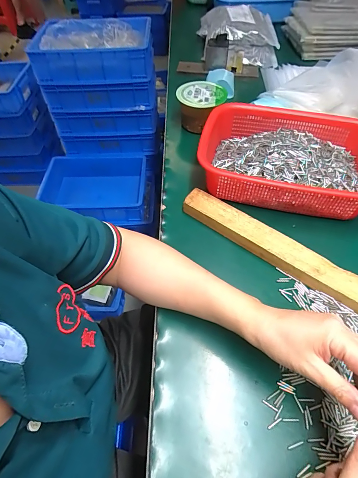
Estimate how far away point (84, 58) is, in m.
1.012
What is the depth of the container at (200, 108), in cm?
60.3
